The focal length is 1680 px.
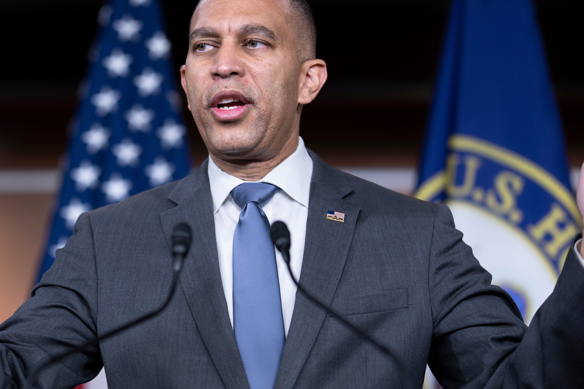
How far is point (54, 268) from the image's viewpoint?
11.1 feet

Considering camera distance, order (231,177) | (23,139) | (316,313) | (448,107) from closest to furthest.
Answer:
(316,313) < (231,177) < (448,107) < (23,139)

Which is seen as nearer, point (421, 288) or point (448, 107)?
point (421, 288)

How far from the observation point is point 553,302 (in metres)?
2.65

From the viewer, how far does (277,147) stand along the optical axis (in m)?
3.66

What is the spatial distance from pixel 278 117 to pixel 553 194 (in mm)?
2660

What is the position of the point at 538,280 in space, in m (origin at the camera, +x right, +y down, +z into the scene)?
(0.87, 0.30, 5.98)

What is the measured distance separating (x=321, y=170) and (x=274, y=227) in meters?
0.94

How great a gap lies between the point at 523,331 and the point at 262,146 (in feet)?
2.66

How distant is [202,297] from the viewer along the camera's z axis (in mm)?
3137

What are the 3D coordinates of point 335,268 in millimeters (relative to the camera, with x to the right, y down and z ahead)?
(83, 141, 3205)

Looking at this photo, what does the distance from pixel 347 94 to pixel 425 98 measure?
1.46 feet

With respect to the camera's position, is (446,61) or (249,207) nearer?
(249,207)

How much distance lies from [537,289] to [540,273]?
0.06 meters

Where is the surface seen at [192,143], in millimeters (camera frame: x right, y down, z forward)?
(-586, -300, 9889)

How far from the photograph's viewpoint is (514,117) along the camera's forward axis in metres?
6.24

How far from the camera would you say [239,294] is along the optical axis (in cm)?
315

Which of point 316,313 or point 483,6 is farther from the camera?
point 483,6

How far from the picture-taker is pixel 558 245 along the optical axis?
6.00 metres

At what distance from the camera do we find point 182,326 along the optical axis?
3.11 meters

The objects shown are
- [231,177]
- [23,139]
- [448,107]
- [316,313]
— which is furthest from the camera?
[23,139]

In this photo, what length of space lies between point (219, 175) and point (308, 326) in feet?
2.23

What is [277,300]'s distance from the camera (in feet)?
10.3
